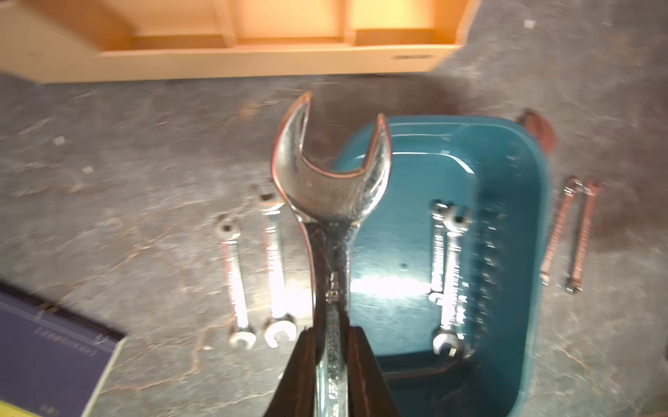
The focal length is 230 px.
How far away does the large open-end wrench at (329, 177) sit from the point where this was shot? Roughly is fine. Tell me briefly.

About 7 cm from the camera.

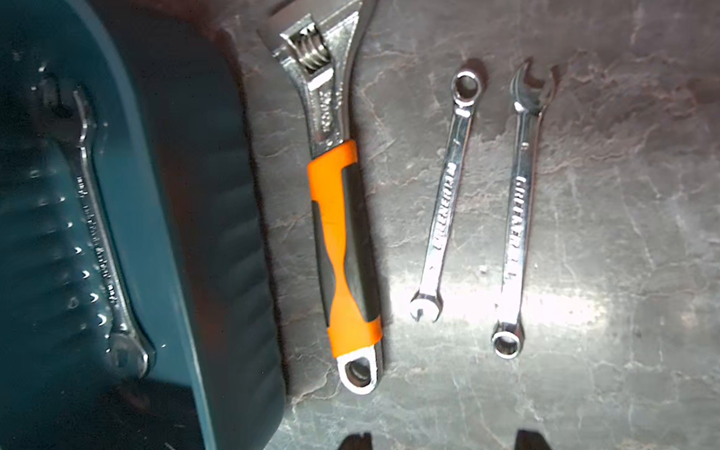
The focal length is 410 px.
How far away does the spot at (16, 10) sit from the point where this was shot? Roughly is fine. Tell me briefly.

About 22 cm from the camera.

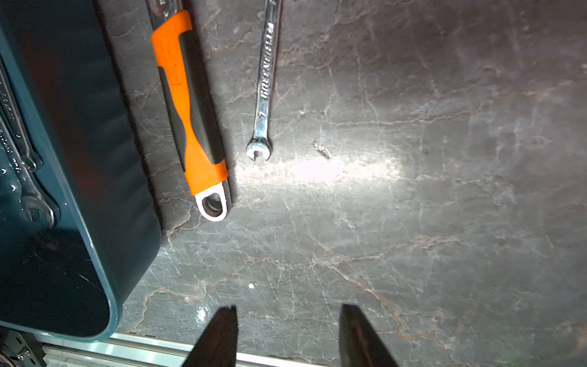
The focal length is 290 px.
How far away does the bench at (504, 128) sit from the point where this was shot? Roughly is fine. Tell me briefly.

About 15 cm from the camera.

